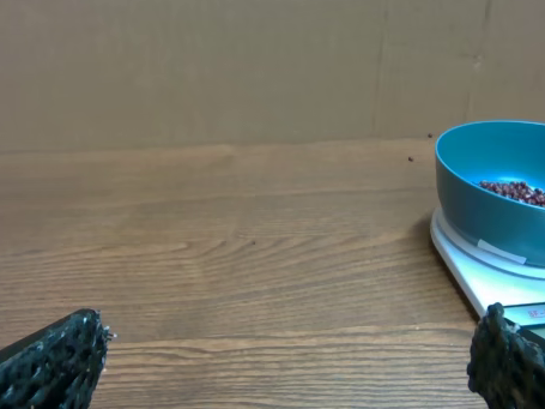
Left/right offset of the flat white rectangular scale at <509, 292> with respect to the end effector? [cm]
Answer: 16.5 cm to the right
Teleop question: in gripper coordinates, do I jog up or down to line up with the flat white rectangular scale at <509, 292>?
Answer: down
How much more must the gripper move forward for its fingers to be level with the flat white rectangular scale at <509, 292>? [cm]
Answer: around 16.3 cm
